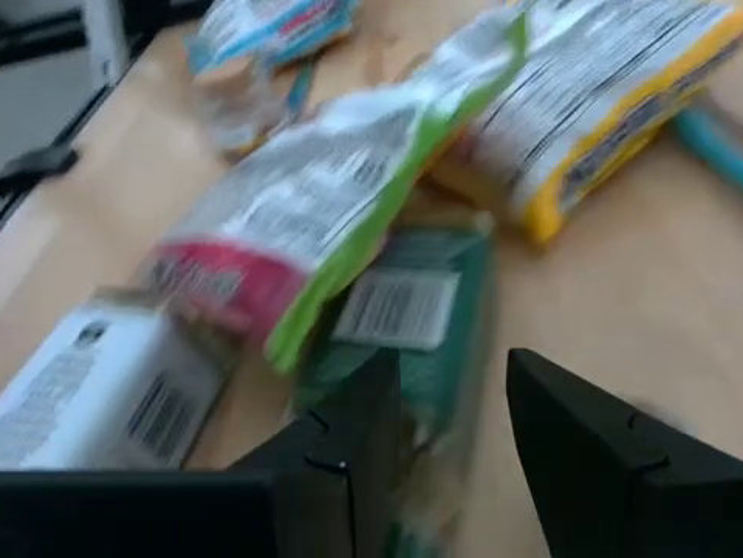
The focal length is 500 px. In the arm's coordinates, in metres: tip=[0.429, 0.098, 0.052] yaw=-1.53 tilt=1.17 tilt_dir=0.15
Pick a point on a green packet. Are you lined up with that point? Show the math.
Green packet: at (409, 316)
Spot straight below the gripper: (461, 395)
Offset right in the image ~ -0.011 m
Offset up in the image ~ 0.022 m
Image right, in the arm's axes = (cos(yaw), sin(yaw)) = (cos(-1.53), sin(-1.53)) = (0.041, -0.999)
Image up, in the arm's axes = (-sin(yaw), cos(yaw)) = (0.999, 0.041)
Move = offset right * image right + offset up * image up = -0.011 * (0.041, -0.999) + 0.022 * (0.999, 0.041) = (0.022, 0.012) m
Goal = tip + move = (0.429, 0.098) + (0.022, 0.012) = (0.451, 0.110) m
Length of the move = sqrt(0.022**2 + 0.012**2) = 0.025 m
Lined up (within 0.02 m)? 0.025 >= 0.02, so no
